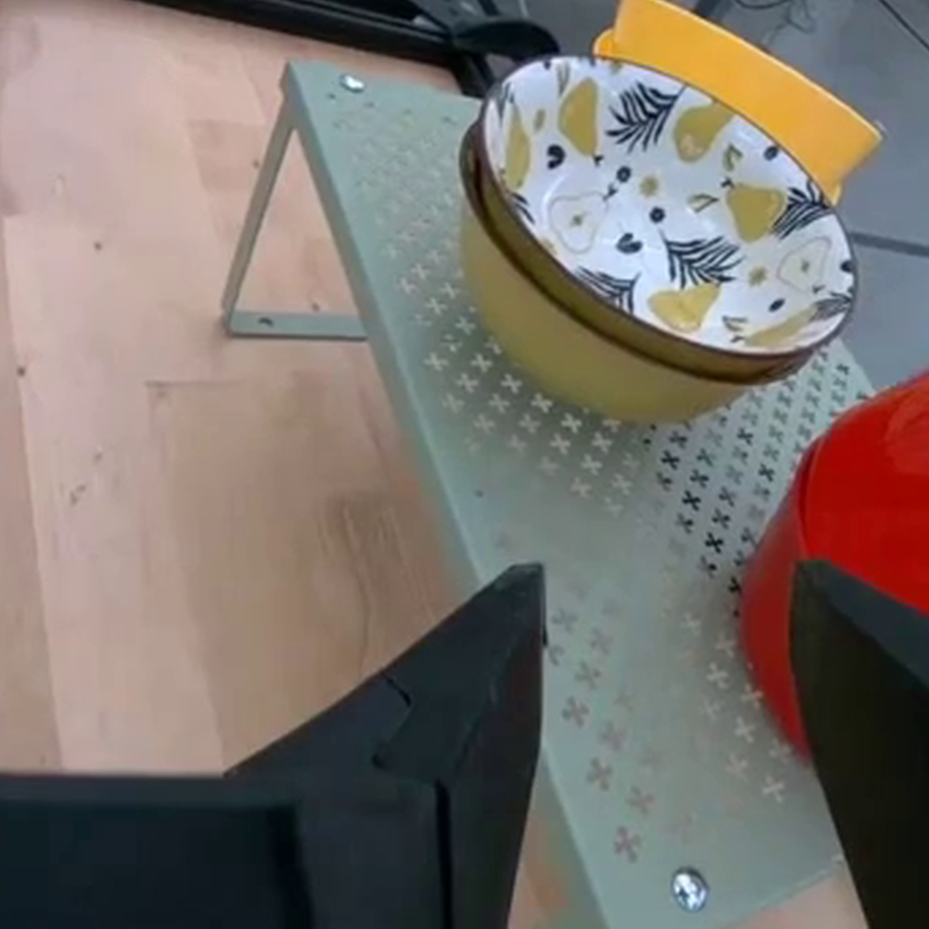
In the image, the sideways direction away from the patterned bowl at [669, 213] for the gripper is left.
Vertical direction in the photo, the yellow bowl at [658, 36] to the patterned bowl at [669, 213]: down.
